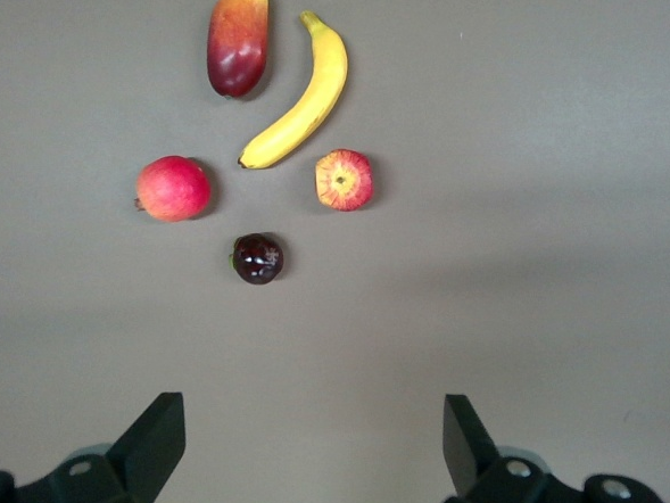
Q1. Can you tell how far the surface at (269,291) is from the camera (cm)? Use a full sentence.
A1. The distance between the lens and the surface at (269,291) is 56.9 cm.

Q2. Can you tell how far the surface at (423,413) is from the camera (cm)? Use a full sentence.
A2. The distance between the lens and the surface at (423,413) is 58.5 cm.

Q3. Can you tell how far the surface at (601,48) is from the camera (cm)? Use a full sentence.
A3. The distance between the lens and the surface at (601,48) is 49.7 cm.

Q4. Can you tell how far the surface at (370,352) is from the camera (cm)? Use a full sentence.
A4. The distance between the lens and the surface at (370,352) is 57.4 cm.

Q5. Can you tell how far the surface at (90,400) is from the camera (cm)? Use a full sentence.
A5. The distance between the lens and the surface at (90,400) is 60.9 cm.

